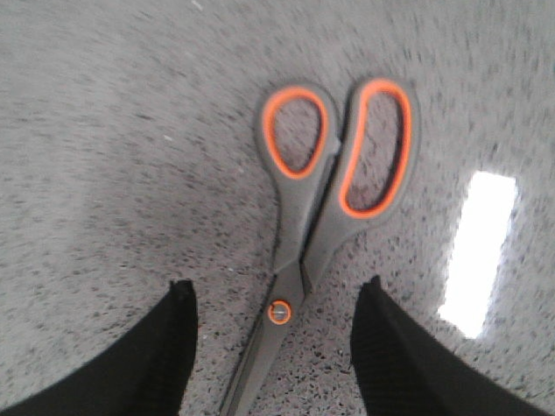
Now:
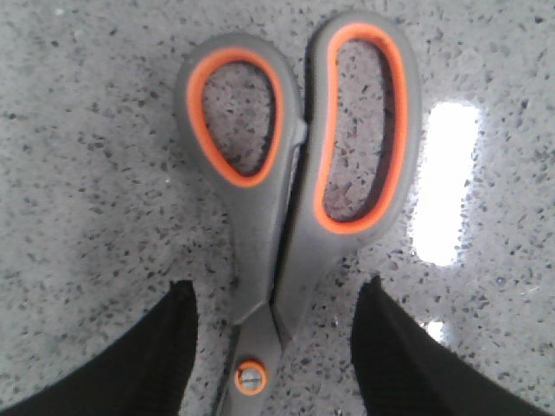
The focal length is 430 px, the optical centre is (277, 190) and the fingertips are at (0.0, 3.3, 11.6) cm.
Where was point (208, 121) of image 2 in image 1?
[274, 135]
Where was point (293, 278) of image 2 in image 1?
[318, 244]
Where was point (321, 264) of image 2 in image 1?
[339, 236]
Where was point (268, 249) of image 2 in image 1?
[303, 223]
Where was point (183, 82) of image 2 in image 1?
[262, 107]
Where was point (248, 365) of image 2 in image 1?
[279, 303]
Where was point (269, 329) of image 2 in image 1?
[297, 280]
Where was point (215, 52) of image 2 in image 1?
[286, 90]
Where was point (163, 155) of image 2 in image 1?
[240, 154]
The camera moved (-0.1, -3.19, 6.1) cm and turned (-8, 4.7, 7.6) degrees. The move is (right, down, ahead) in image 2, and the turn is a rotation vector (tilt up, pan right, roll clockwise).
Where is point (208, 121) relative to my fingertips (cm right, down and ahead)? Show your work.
Same point in image 1: (274, 135)
Lens distortion: small
Without the rotation = (274, 135) rotated by (8, -4.7, -7.6) degrees = (227, 75)
Disparity in y = 75 - 121 = -46 px
Pixels from centre = 75 - 190 = -115 px
Depth = (focal length · move down - pixels from centre · move ahead) / disparity = (430 · (-3.19) - (-115) · 6.1) / (-46) = (-1371.7 - (-701.5)) / (-46) = -670.2 / (-46) = 14.6 cm
Right of the camera = (x - centre x) · depth / focal length = (208 - 277) · 14.6 / 430 = -2.3 cm
Down from the camera = (y - centre y) · depth / focal length = (121 - 190) · 14.6 / 430 = -2.3 cm
Offset = (right, down, depth) - fingertips = (-2.3, -2.3, 14.6) - (0.0, 3.3, 11.6) = (-2.3, -5.6, 3.0) cm
Would the fingertips close on that exact spot? no
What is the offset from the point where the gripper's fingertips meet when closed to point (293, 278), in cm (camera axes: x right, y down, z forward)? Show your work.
Same point in image 1: (318, 244)
Lens distortion: small
Without the rotation = (318, 244) rotated by (8, -4.7, -7.6) degrees = (285, 180)
Disparity in y = 180 - 278 = -98 px
Pixels from centre = 180 - 190 = -10 px
Depth = (focal length · move down - pixels from centre · move ahead) / disparity = (430 · (-3.19) - (-10) · 6.1) / (-98) = (-1371.7 - (-61)) / (-98) = -1310.7 / (-98) = 13.4 cm
Right of the camera = (x - centre x) · depth / focal length = (293 - 277) · 13.4 / 430 = 0.5 cm
Down from the camera = (y - centre y) · depth / focal length = (278 - 190) · 13.4 / 430 = 2.7 cm
Offset = (right, down, depth) - fingertips = (0.5, 2.7, 13.4) - (0.0, 3.3, 11.6) = (0.5, -0.6, 1.8) cm
Would the fingertips close on that exact spot? no
